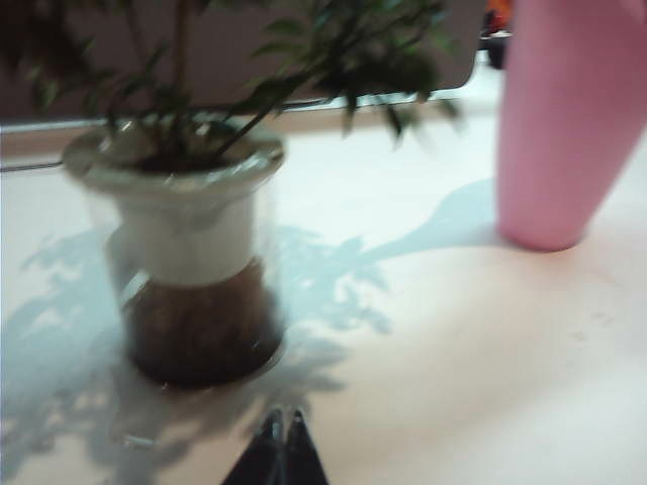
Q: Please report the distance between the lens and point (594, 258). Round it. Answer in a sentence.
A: Relative to the camera, point (594, 258) sits at a depth of 0.42 m.
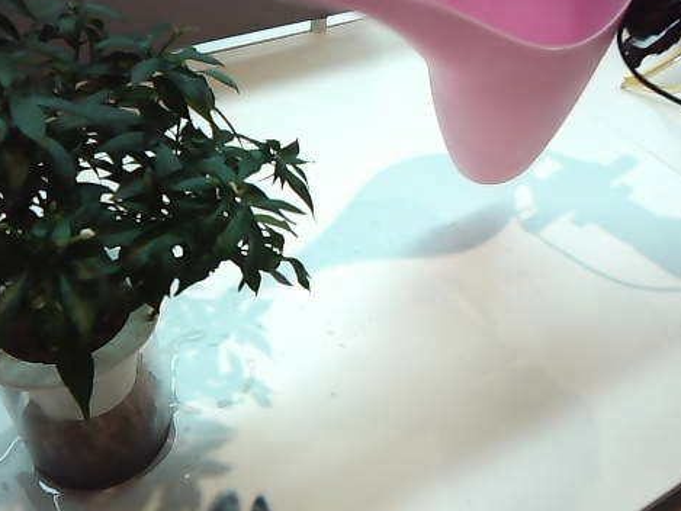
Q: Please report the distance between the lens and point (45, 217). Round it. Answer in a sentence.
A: Relative to the camera, point (45, 217) sits at a depth of 0.22 m.
